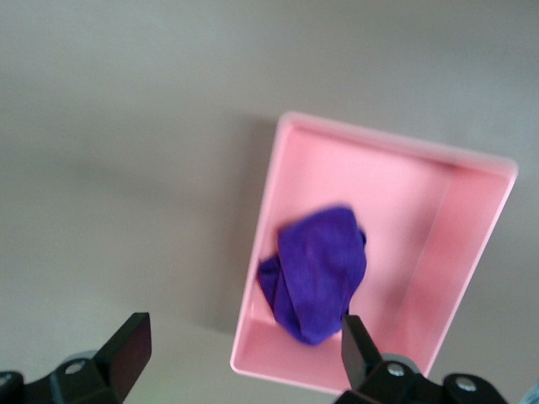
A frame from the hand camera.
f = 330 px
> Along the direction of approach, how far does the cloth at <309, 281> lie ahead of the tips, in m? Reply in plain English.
Along the gripper's pointing direction, the cloth at <309, 281> lies ahead of the fingertips by 0.285m.
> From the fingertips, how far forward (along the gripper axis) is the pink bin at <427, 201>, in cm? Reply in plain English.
The forward offset of the pink bin at <427, 201> from the gripper's fingertips along the gripper's axis is 27.9cm.
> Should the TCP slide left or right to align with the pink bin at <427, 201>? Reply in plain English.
Relative to the gripper, the pink bin at <427, 201> is on the right.
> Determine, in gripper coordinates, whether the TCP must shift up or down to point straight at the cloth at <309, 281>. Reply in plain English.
In the tool frame, the vertical direction toward the cloth at <309, 281> is down.
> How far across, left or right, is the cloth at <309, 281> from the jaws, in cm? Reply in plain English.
With respect to the gripper tips, the lateral displacement of the cloth at <309, 281> is 6.6cm right.
